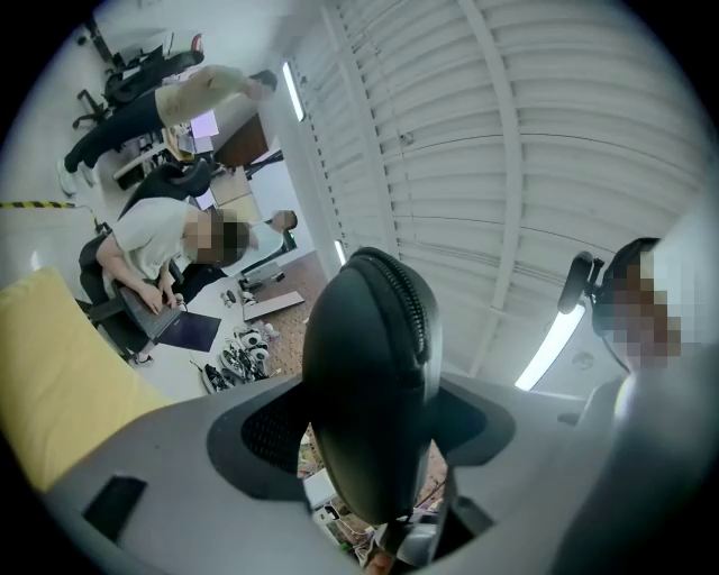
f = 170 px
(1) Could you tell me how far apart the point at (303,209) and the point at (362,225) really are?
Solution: Roughly 1.65 metres.
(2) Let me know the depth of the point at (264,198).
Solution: The camera is 5.51 metres from the point at (264,198).
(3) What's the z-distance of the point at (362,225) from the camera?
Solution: Somewhere near 2.88 metres.
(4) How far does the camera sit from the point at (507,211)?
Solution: About 1.11 metres from the camera.
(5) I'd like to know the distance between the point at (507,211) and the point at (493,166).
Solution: Looks like 0.40 metres.
